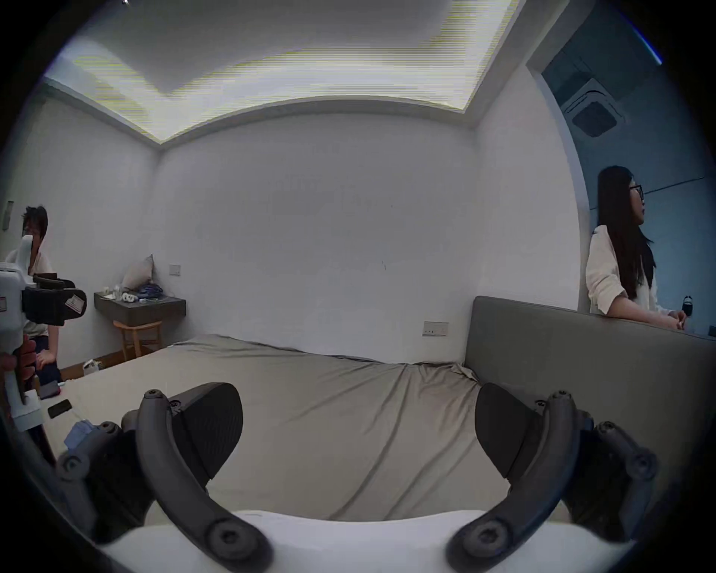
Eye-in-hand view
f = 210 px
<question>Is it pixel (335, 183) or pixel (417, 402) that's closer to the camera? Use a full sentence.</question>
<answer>In the comparison between pixel (335, 183) and pixel (417, 402), the closer to the camera is pixel (417, 402).</answer>
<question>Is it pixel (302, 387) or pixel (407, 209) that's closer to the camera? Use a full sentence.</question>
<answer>In the comparison between pixel (302, 387) and pixel (407, 209), the closer to the camera is pixel (302, 387).</answer>
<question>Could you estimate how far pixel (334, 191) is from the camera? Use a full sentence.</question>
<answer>Looking through the camera, pixel (334, 191) is about 1.34 meters away.</answer>
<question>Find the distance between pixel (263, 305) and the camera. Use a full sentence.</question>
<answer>The depth at pixel (263, 305) is 1.40 meters.</answer>
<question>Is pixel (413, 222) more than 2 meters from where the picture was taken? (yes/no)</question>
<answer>No</answer>
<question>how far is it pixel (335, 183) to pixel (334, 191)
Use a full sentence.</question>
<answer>The estimated distance from pixel (334, 191) to pixel (335, 183) is 0.07 meters.</answer>
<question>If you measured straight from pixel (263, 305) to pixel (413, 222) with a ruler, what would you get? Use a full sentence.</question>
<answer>The distance from pixel (263, 305) to pixel (413, 222) is 1.17 meters.</answer>
